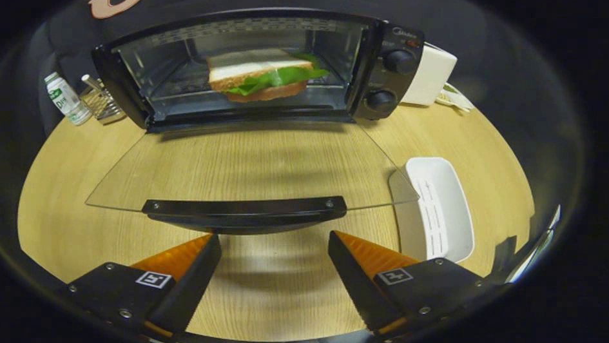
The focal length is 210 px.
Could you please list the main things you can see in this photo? I can see an open toaster oven with a sandwich inside, a white plastic bin, a white box-like object, a small bottle, a metal grater-like object and two gripper fingers.
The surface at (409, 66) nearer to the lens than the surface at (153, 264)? no
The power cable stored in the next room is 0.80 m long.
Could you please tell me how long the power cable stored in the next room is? 0.80 m
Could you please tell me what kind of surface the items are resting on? They are resting on a light wood-grain tabletop with a curved edge.
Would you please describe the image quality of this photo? The photo has a wide-angle, fisheye look with dark corners, and it is slightly soft but clear enough to make things out.
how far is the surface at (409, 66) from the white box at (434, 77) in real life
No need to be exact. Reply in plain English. ~178 millimetres
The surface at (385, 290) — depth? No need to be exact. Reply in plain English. It's roughly 70 millimetres from the lens.
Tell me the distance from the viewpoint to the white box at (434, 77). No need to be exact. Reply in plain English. Depth: 281 millimetres.
